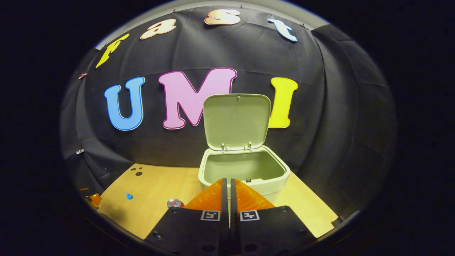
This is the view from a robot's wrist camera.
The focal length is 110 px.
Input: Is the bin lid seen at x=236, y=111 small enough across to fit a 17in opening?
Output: Yes.
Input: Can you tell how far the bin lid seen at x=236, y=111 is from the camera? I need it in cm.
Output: It's about 32.6cm away.
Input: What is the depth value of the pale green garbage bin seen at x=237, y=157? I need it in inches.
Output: 13.9in or so.
